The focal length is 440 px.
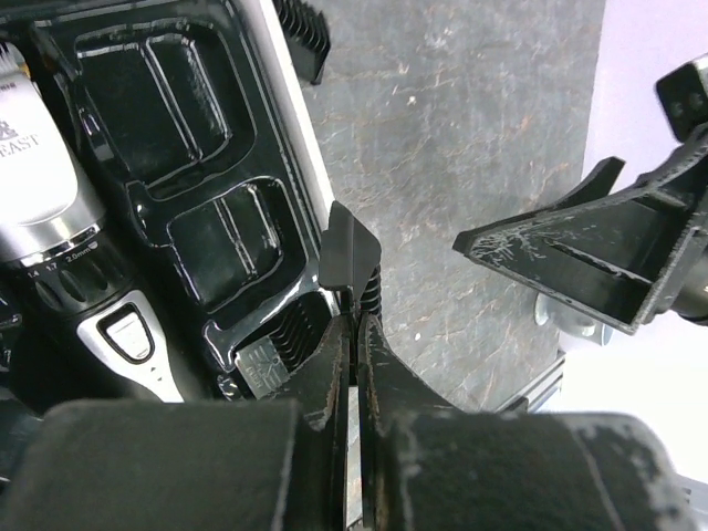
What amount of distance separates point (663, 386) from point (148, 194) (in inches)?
32.78

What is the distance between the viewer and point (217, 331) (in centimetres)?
17.9

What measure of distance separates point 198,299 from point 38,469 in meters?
0.150

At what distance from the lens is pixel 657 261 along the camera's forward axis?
0.193 metres

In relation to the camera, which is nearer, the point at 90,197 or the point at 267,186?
the point at 90,197

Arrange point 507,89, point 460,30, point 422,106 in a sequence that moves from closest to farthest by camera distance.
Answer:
point 422,106 → point 460,30 → point 507,89

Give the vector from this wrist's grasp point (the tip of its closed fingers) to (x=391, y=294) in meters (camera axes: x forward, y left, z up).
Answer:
(0.206, -0.027, -0.004)

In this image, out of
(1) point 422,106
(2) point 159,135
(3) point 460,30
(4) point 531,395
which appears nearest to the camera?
(2) point 159,135

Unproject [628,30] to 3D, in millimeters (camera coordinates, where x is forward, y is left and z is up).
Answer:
(677, -423, 373)

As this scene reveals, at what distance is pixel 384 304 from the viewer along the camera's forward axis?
349 mm

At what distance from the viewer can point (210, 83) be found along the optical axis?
0.167 m

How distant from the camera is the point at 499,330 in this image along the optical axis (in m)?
0.542

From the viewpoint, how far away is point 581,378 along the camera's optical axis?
0.798 metres

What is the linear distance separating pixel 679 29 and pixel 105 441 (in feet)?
2.835

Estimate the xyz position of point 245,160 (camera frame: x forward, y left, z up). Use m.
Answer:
(0.174, 0.046, 0.043)

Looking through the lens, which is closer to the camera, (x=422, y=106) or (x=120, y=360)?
(x=120, y=360)

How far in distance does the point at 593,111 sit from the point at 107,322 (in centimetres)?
78.0

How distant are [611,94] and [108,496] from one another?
2.783ft

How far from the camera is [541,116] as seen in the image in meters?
0.541

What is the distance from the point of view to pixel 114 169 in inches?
5.76

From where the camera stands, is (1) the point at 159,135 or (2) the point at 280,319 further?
(2) the point at 280,319

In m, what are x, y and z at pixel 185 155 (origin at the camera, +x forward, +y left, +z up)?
(0.171, 0.069, 0.044)

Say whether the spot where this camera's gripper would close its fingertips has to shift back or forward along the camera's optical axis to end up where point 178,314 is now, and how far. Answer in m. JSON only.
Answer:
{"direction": "forward", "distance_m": 0.023}

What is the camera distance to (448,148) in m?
0.386

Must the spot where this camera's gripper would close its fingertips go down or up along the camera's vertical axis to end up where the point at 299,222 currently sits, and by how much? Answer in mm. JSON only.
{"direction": "up", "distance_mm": 39}

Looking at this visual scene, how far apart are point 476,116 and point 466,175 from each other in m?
0.057

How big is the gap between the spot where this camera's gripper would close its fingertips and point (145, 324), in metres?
0.076
